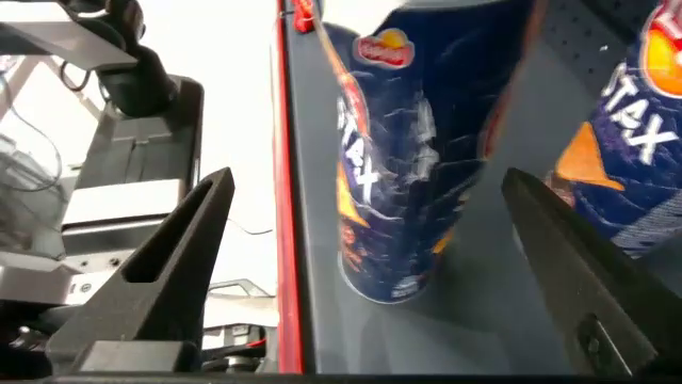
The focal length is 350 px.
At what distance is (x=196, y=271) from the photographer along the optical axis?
3.78 inches

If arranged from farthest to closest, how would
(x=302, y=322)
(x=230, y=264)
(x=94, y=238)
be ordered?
(x=230, y=264), (x=94, y=238), (x=302, y=322)

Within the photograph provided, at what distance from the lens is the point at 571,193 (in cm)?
18.9

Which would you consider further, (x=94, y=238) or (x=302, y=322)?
(x=94, y=238)

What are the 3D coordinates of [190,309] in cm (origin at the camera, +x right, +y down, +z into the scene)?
(-3.9, 3.1, 9.1)

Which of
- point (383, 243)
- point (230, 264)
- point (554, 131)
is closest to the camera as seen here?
point (383, 243)

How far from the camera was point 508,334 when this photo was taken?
0.702ft

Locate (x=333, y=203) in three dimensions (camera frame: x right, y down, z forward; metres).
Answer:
(-0.005, 0.009, 0.278)

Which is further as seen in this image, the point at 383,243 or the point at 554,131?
the point at 554,131

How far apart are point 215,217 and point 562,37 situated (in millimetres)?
405

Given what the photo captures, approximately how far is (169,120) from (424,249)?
456 mm

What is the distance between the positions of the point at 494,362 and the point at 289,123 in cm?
25.5

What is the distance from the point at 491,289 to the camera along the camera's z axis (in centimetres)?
23.0

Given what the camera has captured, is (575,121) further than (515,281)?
Yes

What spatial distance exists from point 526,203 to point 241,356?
112.8cm

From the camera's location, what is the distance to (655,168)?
0.456 ft

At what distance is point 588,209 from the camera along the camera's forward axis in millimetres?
180

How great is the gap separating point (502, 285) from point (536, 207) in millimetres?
149

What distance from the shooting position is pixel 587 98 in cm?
32.3

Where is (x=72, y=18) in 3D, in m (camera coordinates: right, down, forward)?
(-0.281, -0.184, 0.366)

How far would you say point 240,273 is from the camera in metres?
1.211

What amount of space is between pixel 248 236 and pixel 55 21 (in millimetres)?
973

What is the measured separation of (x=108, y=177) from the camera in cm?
44.4
